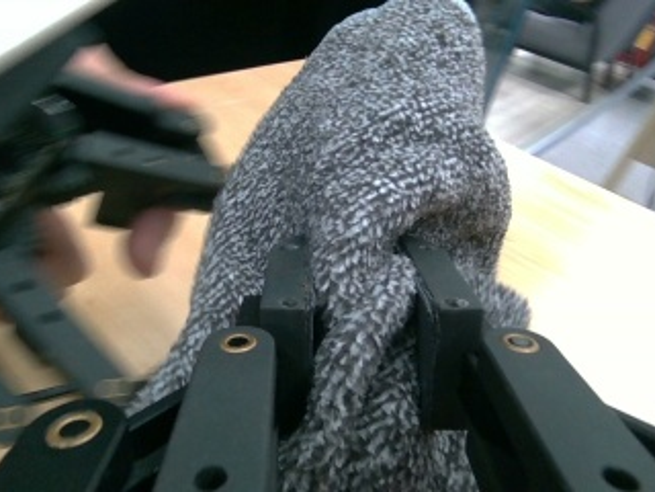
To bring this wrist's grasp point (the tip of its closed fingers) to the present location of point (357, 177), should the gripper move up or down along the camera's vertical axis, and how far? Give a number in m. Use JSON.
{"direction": "up", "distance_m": 0.021}

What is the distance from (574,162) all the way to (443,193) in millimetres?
1905

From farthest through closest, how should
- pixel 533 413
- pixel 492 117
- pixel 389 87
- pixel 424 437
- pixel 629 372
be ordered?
pixel 492 117, pixel 629 372, pixel 389 87, pixel 424 437, pixel 533 413

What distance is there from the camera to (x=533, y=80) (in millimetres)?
2966

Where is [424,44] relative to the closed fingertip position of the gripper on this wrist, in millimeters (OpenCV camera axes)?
(20, -60, 7)

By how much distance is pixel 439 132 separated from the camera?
96 millimetres

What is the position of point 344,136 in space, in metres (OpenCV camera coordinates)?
(0.004, -0.025, 0.100)

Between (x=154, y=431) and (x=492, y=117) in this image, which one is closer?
(x=154, y=431)

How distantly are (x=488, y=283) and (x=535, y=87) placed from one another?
320.7 centimetres

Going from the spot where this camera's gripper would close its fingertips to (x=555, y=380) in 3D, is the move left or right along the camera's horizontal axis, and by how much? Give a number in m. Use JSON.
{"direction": "right", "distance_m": 0.027}

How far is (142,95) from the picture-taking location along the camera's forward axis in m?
0.143

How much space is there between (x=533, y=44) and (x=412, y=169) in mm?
3202

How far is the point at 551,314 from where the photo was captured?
31.2cm

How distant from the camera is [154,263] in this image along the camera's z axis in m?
0.154

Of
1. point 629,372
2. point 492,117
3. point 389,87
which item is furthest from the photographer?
point 492,117

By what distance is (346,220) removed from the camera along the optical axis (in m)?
0.088

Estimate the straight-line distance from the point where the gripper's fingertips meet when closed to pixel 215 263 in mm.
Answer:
35

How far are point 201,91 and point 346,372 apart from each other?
1.639 feet

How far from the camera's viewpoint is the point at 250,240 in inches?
4.38

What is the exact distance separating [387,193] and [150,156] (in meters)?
0.086

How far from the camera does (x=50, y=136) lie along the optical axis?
119mm

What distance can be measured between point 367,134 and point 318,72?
52 millimetres

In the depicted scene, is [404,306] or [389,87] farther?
[389,87]

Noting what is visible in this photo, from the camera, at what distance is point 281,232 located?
0.347ft

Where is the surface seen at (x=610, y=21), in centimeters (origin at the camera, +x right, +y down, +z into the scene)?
(168.1, -133.2, 266.1)

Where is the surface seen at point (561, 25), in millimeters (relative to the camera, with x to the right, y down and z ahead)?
(1382, -1300, 2640)

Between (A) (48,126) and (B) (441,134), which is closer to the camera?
(B) (441,134)
